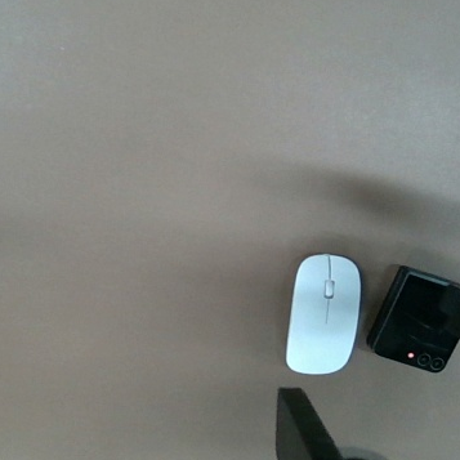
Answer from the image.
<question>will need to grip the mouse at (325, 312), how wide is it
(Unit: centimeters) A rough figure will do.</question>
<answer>6 centimeters</answer>
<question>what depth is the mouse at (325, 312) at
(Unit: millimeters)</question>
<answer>424 millimeters</answer>
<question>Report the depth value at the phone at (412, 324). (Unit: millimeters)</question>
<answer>434 millimeters</answer>
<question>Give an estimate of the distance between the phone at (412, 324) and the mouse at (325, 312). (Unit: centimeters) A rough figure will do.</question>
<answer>8 centimeters</answer>
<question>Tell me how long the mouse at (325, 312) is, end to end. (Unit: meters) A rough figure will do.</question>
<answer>0.11 meters</answer>
